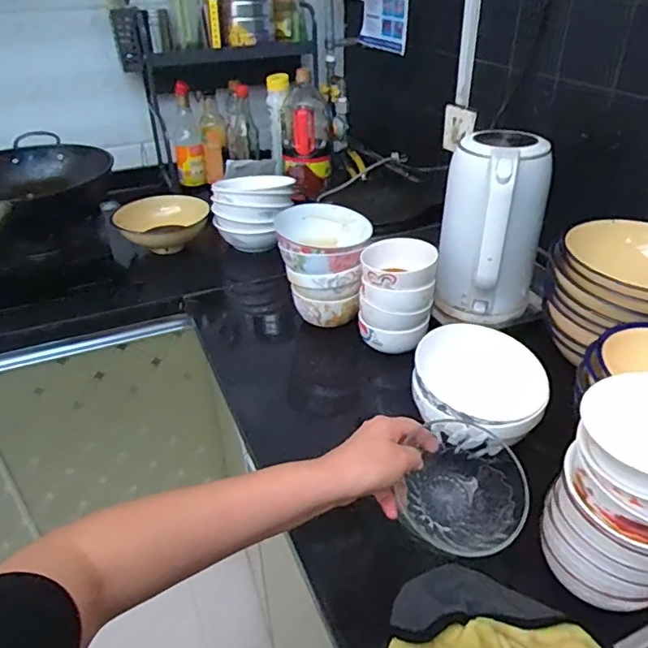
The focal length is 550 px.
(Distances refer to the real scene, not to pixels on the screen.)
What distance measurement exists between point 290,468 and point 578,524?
0.785ft

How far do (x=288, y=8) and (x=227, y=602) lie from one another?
4.449 ft

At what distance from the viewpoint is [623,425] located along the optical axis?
1.357 ft

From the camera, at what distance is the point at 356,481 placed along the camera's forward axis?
1.438 feet

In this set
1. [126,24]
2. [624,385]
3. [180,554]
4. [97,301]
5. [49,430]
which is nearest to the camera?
[180,554]

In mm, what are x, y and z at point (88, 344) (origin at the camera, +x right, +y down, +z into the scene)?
(-422, 37, 981)

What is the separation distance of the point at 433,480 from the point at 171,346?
2.184 ft

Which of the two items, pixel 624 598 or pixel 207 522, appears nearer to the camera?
pixel 207 522

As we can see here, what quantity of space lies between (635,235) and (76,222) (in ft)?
3.388

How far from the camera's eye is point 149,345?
3.380 feet

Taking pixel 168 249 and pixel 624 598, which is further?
pixel 168 249

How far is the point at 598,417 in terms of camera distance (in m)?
0.423

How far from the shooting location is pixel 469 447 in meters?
0.537

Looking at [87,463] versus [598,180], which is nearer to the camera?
[598,180]

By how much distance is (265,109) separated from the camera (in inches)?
53.81

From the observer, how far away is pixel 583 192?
82.7cm

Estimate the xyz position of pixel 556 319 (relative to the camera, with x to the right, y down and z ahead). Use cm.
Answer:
(31.7, -0.6, 74.6)

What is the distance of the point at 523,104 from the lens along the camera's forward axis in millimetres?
915

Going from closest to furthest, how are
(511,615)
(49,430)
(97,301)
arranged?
(511,615), (97,301), (49,430)

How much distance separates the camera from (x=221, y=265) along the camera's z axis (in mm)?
1264

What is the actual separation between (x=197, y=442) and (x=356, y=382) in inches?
19.75

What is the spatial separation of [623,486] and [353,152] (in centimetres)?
122.9

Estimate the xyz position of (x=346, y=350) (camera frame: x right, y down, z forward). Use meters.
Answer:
(0.036, 0.042, 0.878)
